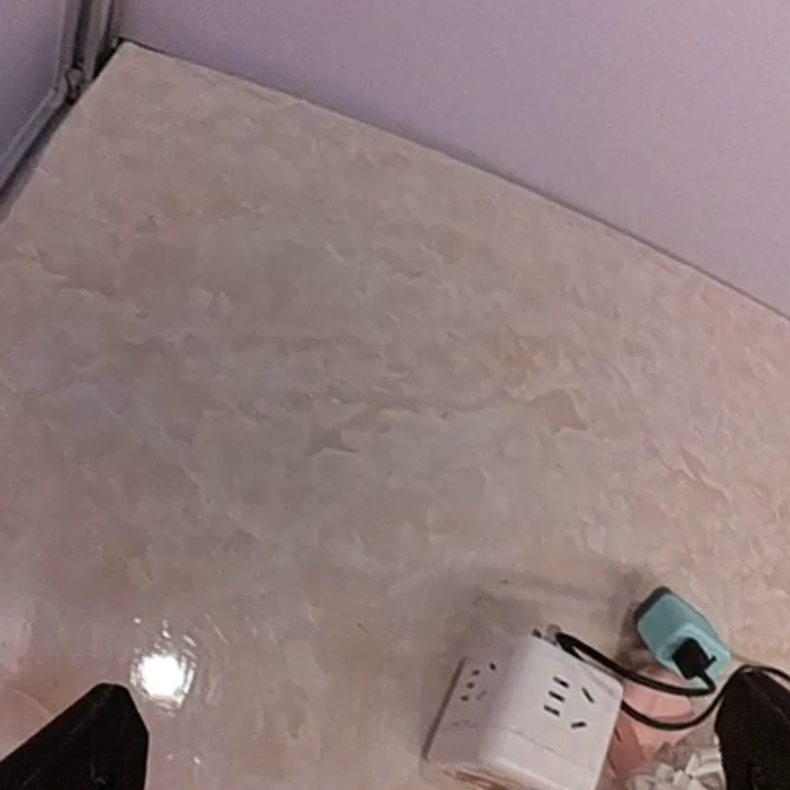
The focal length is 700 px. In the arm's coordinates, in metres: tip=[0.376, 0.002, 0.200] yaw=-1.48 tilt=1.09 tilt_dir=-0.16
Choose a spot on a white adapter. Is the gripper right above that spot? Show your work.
White adapter: pixel (525, 727)
Going straight down, the gripper lands at: (219, 754)
Offset right in the picture: about 0.104 m
Offset up in the picture: about 0.011 m
Picture right, in the arm's axes = (cos(yaw), sin(yaw)) = (cos(-1.48), sin(-1.48)) = (0.091, -0.996)
Picture up, in the arm's axes = (-sin(yaw), cos(yaw)) = (0.996, 0.091)
Move = offset right * picture right + offset up * picture up = 0.104 * (0.091, -0.996) + 0.011 * (0.996, 0.091) = (0.020, -0.103) m
New position = tip + move = (0.376, 0.002) + (0.020, -0.103) = (0.396, -0.101) m
Length of the move = sqrt(0.020^2 + (-0.103)^2) = 0.105 m
Lined up (within 0.02 m)? 0.105 >= 0.02, so no
